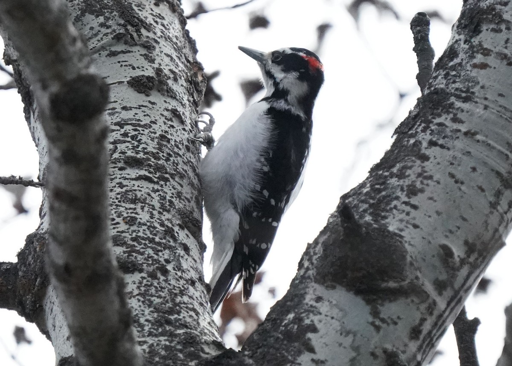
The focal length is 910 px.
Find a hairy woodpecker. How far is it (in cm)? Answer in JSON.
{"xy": [259, 168], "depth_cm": 70.1}
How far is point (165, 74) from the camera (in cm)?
58.8
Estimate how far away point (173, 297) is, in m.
0.466
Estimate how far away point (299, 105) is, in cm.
77.5
